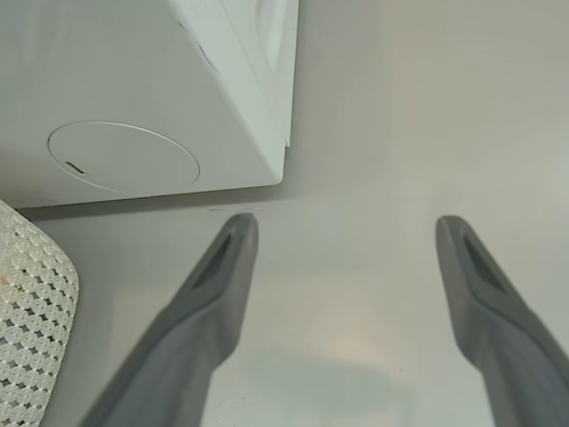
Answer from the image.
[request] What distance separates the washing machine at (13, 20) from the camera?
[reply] 26.1 centimeters.
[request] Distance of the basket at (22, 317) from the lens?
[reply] 34.7 centimeters.
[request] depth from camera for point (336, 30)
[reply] 53.9 centimeters.
